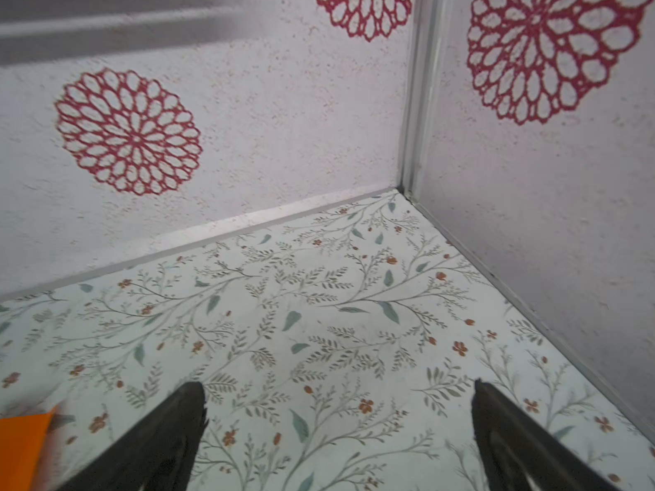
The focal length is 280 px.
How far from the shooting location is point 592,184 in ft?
0.955

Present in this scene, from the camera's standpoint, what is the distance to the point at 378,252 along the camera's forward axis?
0.448m

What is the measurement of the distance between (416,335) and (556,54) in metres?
0.336

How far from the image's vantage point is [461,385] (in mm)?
297

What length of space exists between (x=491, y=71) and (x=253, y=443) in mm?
510

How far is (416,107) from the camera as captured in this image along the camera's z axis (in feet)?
1.641

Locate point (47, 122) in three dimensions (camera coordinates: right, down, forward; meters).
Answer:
(-0.362, -0.150, 0.374)

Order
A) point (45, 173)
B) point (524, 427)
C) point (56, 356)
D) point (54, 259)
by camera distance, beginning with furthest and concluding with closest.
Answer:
point (54, 259)
point (45, 173)
point (56, 356)
point (524, 427)

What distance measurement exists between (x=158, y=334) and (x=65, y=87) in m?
0.315

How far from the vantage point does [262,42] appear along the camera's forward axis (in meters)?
0.397

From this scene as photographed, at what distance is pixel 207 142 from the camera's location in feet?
1.482

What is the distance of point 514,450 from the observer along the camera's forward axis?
0.071 meters

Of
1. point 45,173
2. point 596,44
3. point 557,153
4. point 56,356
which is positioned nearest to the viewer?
point 596,44

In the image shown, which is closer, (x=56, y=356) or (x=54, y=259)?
(x=56, y=356)

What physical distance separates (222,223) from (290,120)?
0.718 ft

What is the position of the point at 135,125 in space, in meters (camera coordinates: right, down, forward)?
(-0.273, -0.161, 0.407)

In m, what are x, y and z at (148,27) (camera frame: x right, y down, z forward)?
(-0.223, -0.254, 0.352)

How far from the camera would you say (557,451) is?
0.063 metres

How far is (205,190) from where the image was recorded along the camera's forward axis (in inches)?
19.48

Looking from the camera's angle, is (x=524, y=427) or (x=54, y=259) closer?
(x=524, y=427)

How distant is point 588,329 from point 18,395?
67.7 centimetres

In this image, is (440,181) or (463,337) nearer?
(463,337)

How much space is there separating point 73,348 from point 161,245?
190 mm
